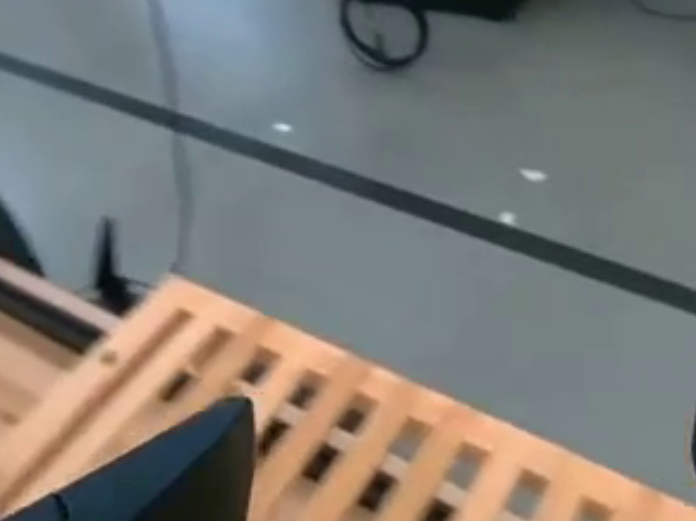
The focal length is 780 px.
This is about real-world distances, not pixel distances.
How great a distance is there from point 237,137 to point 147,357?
1934 millimetres

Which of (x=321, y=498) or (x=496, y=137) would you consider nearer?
(x=321, y=498)

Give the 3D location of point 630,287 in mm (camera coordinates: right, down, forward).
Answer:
(648, 63, 1721)

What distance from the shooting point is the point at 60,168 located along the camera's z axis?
2.236 meters

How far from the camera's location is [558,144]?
6.893 feet

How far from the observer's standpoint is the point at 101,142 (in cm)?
231.0

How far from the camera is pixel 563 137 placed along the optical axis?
2.115m

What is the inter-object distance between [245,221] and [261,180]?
0.513 feet

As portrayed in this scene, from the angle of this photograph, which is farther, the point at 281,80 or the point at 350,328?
the point at 281,80

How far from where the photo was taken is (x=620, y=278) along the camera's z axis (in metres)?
1.748

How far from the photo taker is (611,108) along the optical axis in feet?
7.175

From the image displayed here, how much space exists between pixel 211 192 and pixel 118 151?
1.175 ft

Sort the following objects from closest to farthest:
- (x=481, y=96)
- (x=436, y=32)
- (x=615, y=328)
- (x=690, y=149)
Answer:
(x=615, y=328), (x=690, y=149), (x=481, y=96), (x=436, y=32)

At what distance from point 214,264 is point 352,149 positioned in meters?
0.534

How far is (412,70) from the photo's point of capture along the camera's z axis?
2.403 m

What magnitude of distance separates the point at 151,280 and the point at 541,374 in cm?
94.0

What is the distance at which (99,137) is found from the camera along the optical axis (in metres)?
2.321

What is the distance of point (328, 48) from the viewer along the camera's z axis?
2.540m

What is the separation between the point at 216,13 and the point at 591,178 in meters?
1.499

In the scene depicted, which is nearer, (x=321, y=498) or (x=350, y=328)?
(x=321, y=498)

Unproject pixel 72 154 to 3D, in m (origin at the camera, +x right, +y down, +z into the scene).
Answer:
(-0.775, -0.300, 2.277)

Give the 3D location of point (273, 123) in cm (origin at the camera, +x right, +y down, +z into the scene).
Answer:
(-20.9, -39.7, 228.9)

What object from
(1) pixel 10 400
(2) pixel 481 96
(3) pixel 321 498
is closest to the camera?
(3) pixel 321 498
